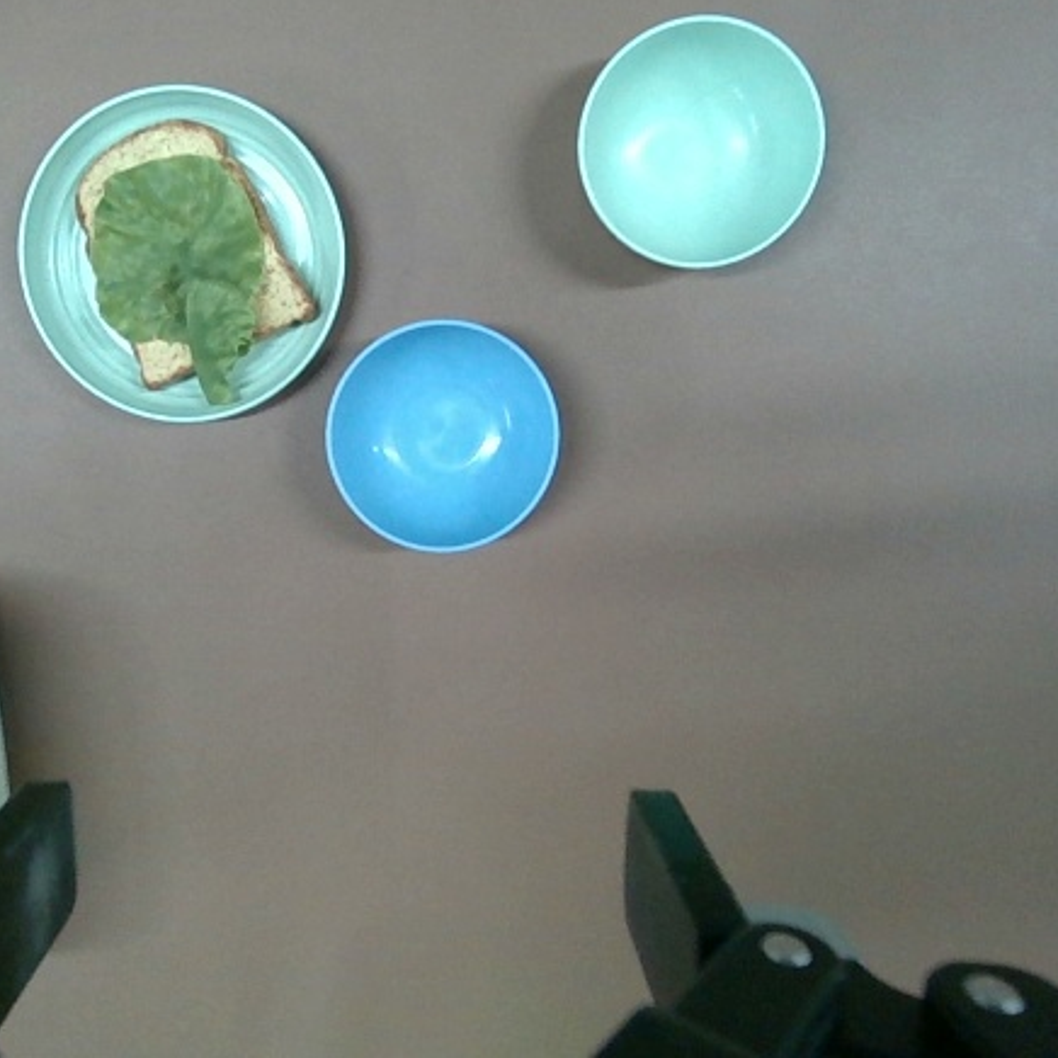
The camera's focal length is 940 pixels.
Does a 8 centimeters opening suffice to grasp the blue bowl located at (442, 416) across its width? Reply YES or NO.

NO.

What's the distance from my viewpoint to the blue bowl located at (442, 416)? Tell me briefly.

59.3 centimeters.

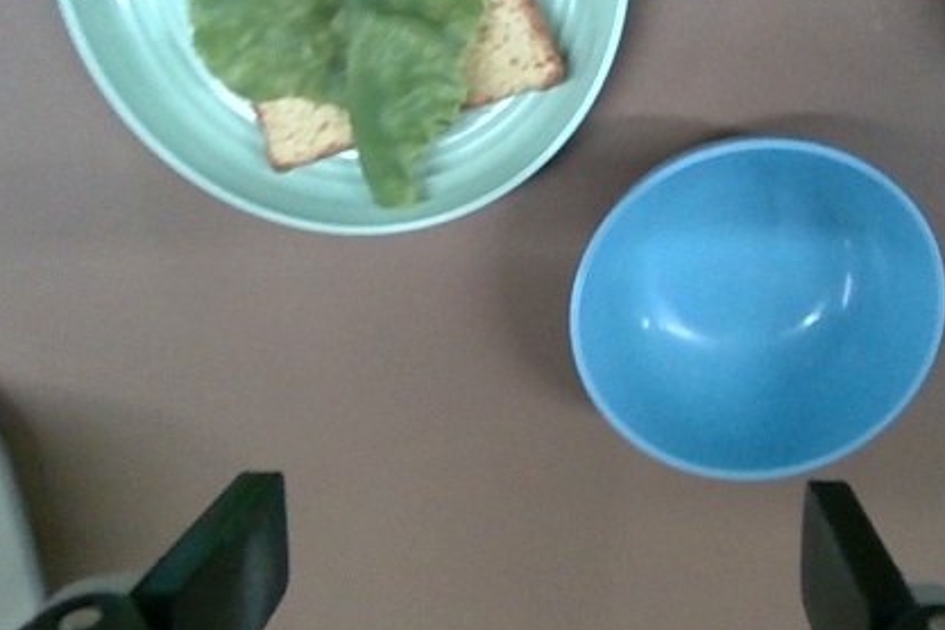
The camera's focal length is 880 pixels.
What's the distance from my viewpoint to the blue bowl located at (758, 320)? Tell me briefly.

37.1 centimeters.

